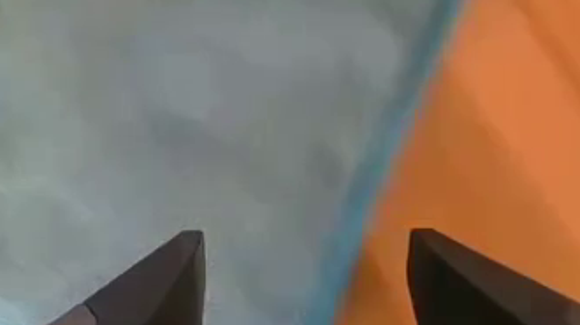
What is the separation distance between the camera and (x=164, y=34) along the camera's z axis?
4.88 inches

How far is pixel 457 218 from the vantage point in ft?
0.394

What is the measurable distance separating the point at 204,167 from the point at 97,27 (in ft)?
0.131

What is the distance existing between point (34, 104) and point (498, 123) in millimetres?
102

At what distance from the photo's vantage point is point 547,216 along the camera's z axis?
0.387ft

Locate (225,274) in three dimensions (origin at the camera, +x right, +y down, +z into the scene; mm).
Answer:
(-14, 25, 126)

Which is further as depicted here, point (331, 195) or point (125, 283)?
point (331, 195)

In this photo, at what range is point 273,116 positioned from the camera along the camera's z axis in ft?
0.402

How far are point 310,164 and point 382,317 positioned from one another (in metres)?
0.036

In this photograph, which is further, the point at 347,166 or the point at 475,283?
the point at 347,166

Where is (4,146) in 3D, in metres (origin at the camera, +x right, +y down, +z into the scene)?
(-0.067, -0.004, 0.130)

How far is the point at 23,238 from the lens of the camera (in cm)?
13.1

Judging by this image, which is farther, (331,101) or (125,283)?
(331,101)

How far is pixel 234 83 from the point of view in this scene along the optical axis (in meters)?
0.123

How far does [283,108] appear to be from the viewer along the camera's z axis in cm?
12.2

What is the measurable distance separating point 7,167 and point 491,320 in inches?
4.28

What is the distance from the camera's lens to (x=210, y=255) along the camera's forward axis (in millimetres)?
127

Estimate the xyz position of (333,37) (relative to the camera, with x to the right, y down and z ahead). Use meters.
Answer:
(0.009, -0.026, 0.120)

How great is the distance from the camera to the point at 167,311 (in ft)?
0.247

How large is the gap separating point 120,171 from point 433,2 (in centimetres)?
7.6

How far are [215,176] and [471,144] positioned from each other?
54mm
